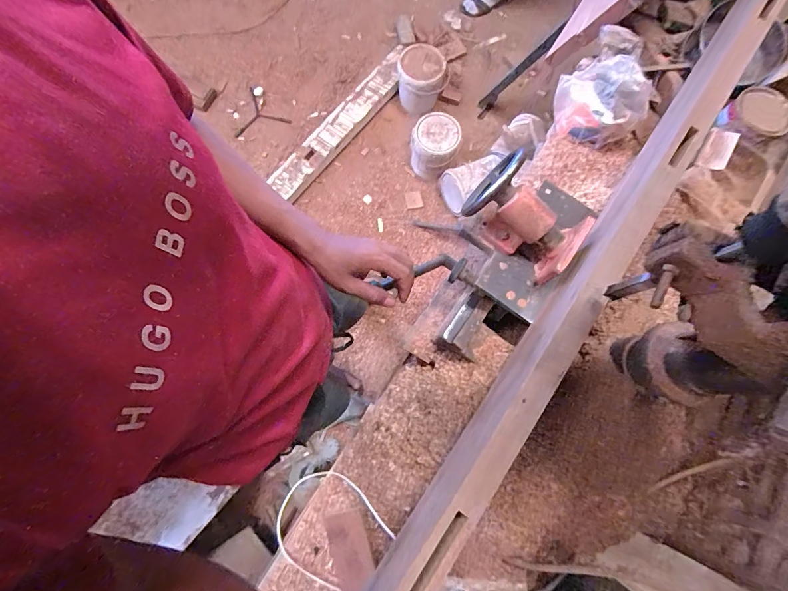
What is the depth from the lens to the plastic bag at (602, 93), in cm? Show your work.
Opposite edges: (602, 28), (601, 146)
Actual span across the view ≈ 22.6 cm
Apparent span = √((602 - 601)² + (146 - 28)²) = 118 px
Focal length ≈ 390 px
Depth = focal length · actual span / apparent span = 390 · 22.6 / 118 = 74.7 cm
